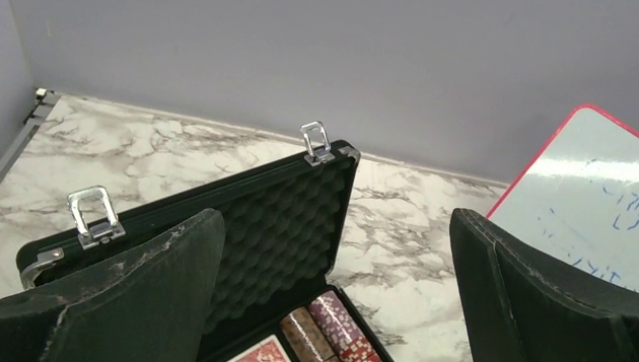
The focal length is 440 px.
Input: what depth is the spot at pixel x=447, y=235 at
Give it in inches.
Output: Looks like 28.6in.
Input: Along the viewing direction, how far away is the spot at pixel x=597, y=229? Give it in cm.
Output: The camera is 62.3cm from the spot at pixel x=597, y=229.
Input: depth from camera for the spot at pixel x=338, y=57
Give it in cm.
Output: It's about 65.9cm away.
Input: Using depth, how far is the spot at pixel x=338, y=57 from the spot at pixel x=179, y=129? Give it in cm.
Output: That's roughly 28.3cm.
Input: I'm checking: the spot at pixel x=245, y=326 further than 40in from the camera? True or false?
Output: false
